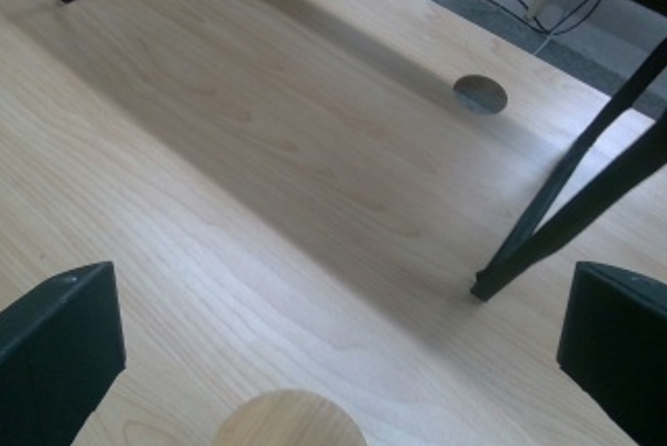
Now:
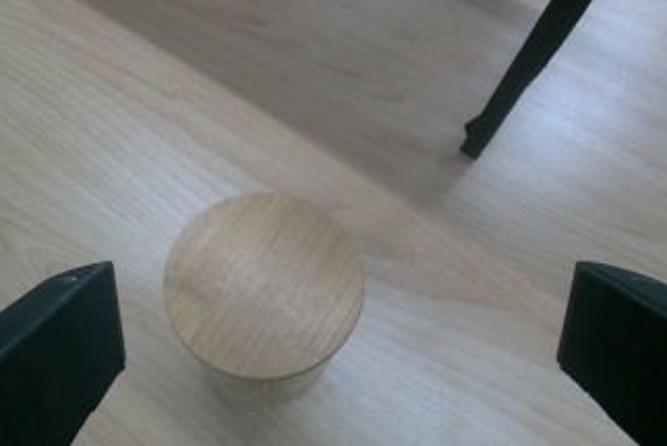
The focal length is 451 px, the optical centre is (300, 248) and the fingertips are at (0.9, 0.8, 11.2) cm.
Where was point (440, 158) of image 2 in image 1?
[450, 298]
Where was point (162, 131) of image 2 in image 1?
[199, 259]
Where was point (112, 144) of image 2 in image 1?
[154, 269]
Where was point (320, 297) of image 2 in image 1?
out of view
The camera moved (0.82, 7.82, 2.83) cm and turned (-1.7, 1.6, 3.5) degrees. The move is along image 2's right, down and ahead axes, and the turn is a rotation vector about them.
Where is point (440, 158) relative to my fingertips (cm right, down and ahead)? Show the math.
In image 1: (450, 298)
Lens distortion: small
Corrected for the turn = (450, 298) rotated by (1.7, -1.6, -3.5) degrees = (438, 275)
Shift in y = 275 - 158 = 117 px
Pixels from centre = 275 - 248 = 27 px
Depth = (focal length · move down - pixels from centre · move ahead) / shift = (451 · 7.82 - 27 · 2.83) / 117 = (3526.82 - 76.41) / 117 = 3450.41 / 117 = 29.5 cm
Right of the camera = (x - centre x) · depth / focal length = (440 - 300) · 29.5 / 451 = 9.2 cm
Down from the camera = (y - centre y) · depth / focal length = (158 - 248) · 29.5 / 451 = -5.9 cm
From the fingertips = (right, down, depth) - fingertips = (9.2, -5.9, 29.5) - (0.9, 0.8, 11.2) = (8.3, -6.7, 18.3) cm
Would the fingertips close on that exact spot? no
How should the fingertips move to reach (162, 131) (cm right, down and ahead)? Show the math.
In image 1: (199, 259)
Lens distortion: small
Corrected for the turn = (199, 259) rotated by (1.7, -1.6, -3.5) degrees = (186, 252)
Shift in y = 252 - 131 = 121 px
Pixels from centre = 252 - 248 = 4 px
Depth = (focal length · move down - pixels from centre · move ahead) / shift = (451 · 7.82 - 4 · 2.83) / 121 = (3526.82 - 11.32) / 121 = 3515.5 / 121 = 29.1 cm
Right of the camera = (x - centre x) · depth / focal length = (162 - 300) · 29.1 / 451 = -8.9 cm
Down from the camera = (y - centre y) · depth / focal length = (131 - 248) · 29.1 / 451 = -7.5 cm
From the fingertips = (right, down, depth) - fingertips = (-8.9, -7.5, 29.1) - (0.9, 0.8, 11.2) = (-9.8, -8.3, 17.9) cm
Would the fingertips close on that exact spot? no
